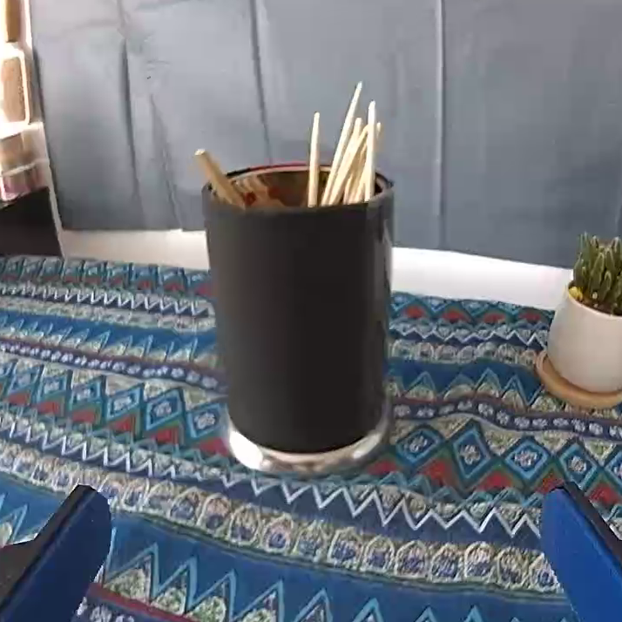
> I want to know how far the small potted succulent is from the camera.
about 34.4 cm
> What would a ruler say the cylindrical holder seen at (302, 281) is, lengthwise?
about 19.2 cm
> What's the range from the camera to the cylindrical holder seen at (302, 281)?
about 26.8 cm
